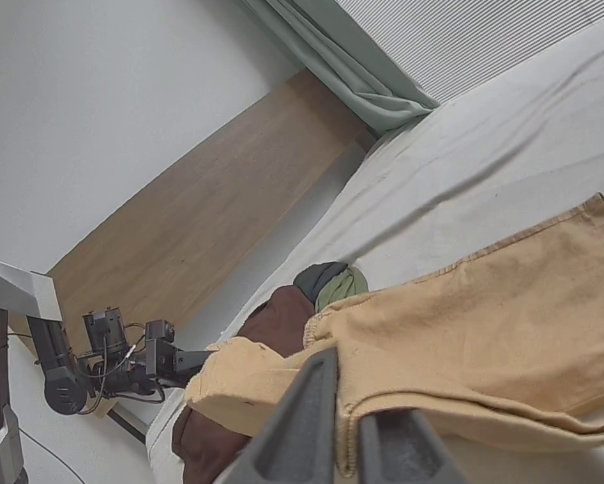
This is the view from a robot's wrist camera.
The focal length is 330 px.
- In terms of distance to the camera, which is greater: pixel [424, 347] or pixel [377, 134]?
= pixel [377, 134]
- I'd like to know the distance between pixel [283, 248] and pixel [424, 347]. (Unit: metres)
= 0.87
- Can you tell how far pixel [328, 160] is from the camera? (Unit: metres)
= 1.33
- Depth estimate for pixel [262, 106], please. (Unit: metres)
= 1.24
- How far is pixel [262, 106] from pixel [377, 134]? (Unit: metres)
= 0.53
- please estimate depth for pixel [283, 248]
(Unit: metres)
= 1.20
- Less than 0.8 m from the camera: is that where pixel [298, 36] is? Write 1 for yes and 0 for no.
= 0
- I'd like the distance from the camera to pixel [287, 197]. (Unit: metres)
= 1.23
